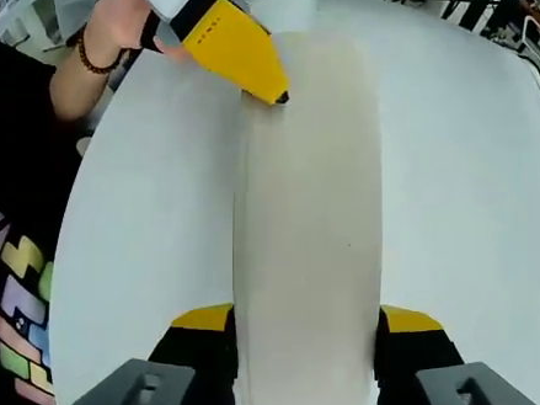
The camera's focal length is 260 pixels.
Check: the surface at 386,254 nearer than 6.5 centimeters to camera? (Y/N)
N.
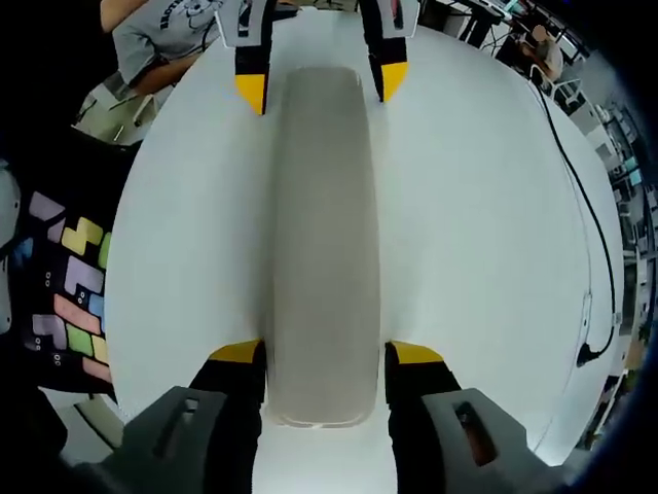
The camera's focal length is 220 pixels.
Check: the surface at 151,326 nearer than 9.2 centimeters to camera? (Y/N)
N.
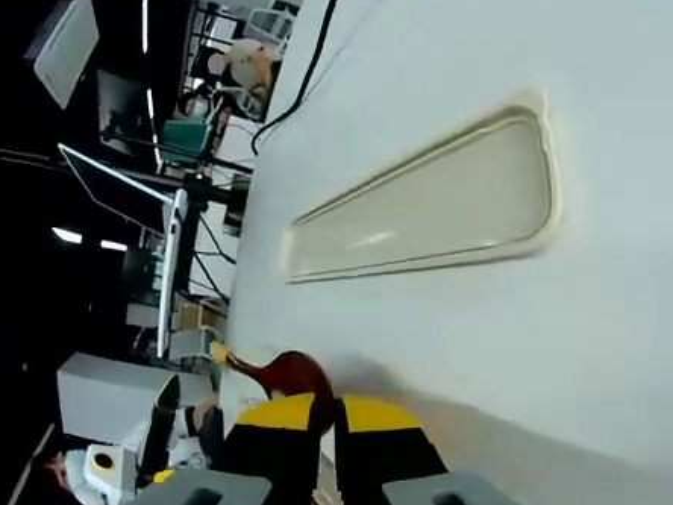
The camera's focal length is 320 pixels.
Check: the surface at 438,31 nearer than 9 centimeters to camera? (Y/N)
N.
